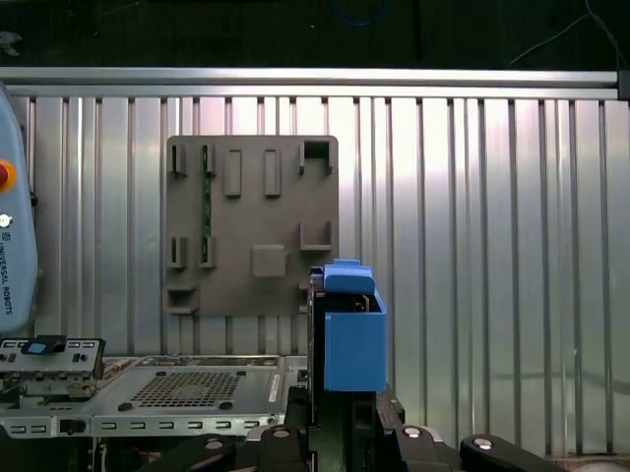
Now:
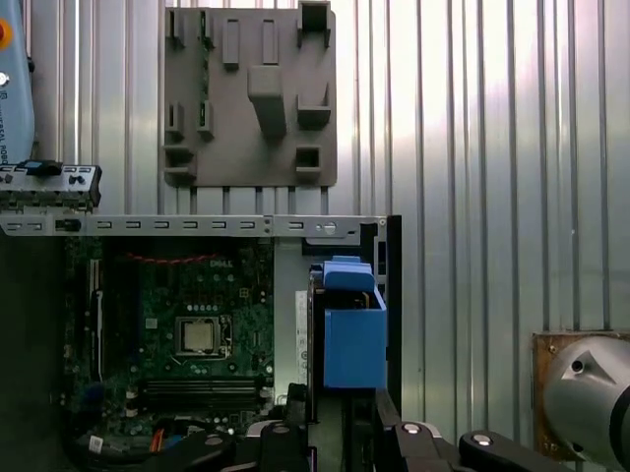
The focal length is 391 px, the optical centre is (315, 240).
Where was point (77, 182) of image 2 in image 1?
[81, 360]
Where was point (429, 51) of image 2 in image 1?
[432, 175]
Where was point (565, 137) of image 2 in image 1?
[567, 259]
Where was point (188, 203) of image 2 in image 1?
[191, 331]
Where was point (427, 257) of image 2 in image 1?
[429, 382]
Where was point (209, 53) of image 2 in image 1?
[211, 184]
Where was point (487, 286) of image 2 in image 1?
[489, 410]
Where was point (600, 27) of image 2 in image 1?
[601, 148]
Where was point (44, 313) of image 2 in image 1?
[47, 458]
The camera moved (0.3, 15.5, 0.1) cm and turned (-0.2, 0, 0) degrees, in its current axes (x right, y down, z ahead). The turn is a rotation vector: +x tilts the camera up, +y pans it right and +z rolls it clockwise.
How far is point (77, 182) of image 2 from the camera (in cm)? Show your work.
In image 1: (81, 360)
Lens distortion: small
With the camera's turn undone = (81, 360) rotated by (0.2, 0, 0) degrees = (81, 359)
Shift in y = 359 - 182 = 177 px
Pixels from centre = 359 - 240 = 119 px
Depth = (focal length * move down - pixels from centre * move ahead) / shift = (391 * 15.5 - 119 * 0.1) / 177 = (6060.5 - 11.9) / 177 = 6048.6 / 177 = 34.2 cm
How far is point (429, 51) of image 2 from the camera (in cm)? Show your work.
In image 1: (432, 175)
Lens distortion: small
With the camera's turn undone = (432, 175) rotated by (0.2, 0, 0) degrees = (432, 174)
Shift in y = 174 - 51 = 123 px
Pixels from centre = 174 - 240 = -66 px
Depth = (focal length * move down - pixels from centre * move ahead) / shift = (391 * 15.5 - (-66) * 0.1) / 123 = (6060.5 - (-6.6)) / 123 = 6067.1 / 123 = 49.3 cm
